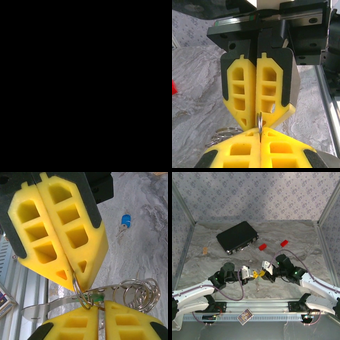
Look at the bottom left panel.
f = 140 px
Relative to the gripper's fingertips, the blue key at (125, 220) is positioned 65 mm to the right, 4 mm up and 287 mm forward.
